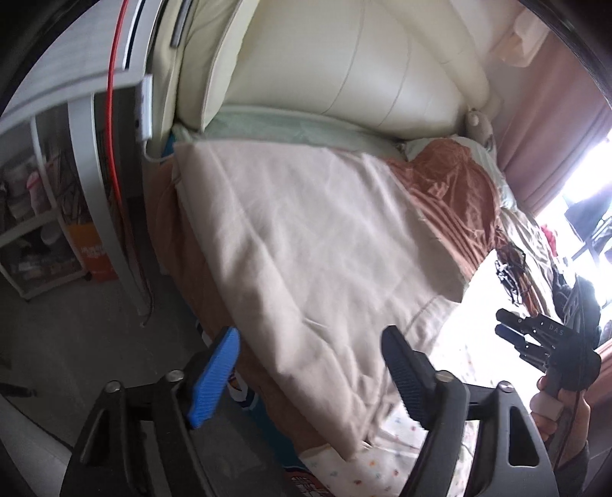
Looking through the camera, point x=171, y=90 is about 0.223 m away.
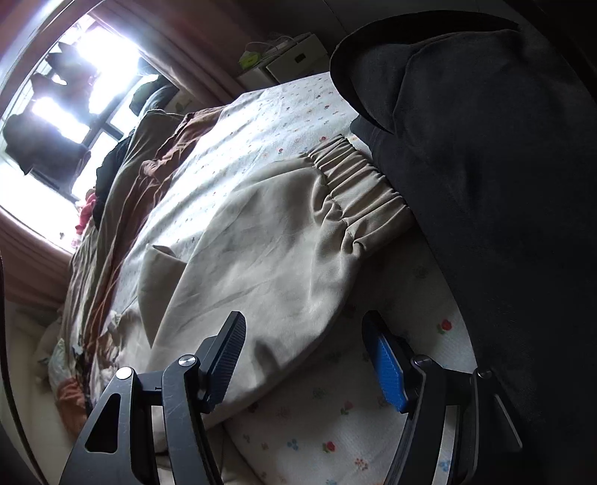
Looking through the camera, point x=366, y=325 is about 0.097 m away.
